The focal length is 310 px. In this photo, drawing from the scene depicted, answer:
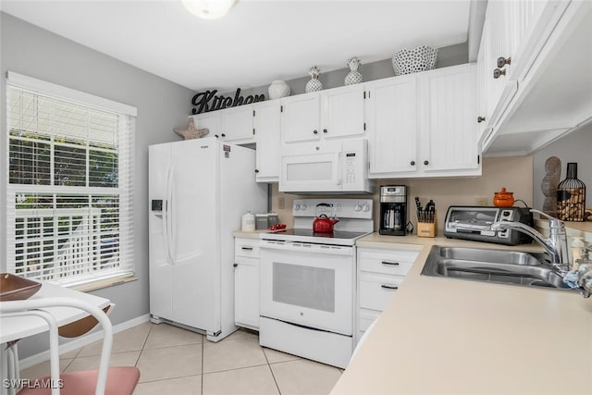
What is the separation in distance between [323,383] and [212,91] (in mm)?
3025

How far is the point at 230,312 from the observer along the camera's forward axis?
273 centimetres

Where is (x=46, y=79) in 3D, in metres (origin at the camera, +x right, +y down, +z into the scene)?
(-1.86, -0.89, 2.30)

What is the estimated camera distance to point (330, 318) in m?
2.23

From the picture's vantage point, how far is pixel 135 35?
92.7 inches

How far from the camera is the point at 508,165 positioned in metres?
2.34

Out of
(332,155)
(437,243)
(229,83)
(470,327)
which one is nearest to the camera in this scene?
(470,327)

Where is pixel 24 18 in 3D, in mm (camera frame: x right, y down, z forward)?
(-1895, -1253, 2146)

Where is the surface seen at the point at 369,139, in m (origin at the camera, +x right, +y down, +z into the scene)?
(0.61, -0.48, 2.55)

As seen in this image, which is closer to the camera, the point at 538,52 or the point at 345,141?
the point at 538,52

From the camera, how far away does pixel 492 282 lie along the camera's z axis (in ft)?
3.64

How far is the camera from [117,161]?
2830mm

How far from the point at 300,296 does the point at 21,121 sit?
2.38 meters

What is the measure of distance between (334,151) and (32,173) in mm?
2265

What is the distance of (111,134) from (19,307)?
2382 millimetres

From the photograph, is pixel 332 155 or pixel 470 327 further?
pixel 332 155

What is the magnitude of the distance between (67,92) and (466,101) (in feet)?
9.88

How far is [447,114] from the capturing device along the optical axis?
7.45 ft

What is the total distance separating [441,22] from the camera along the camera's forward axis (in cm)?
219

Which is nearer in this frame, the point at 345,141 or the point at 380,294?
the point at 380,294

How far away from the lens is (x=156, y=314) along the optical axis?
2912mm

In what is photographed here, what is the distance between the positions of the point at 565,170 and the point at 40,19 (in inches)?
149

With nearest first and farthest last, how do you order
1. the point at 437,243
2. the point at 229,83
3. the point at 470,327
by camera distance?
the point at 470,327
the point at 437,243
the point at 229,83
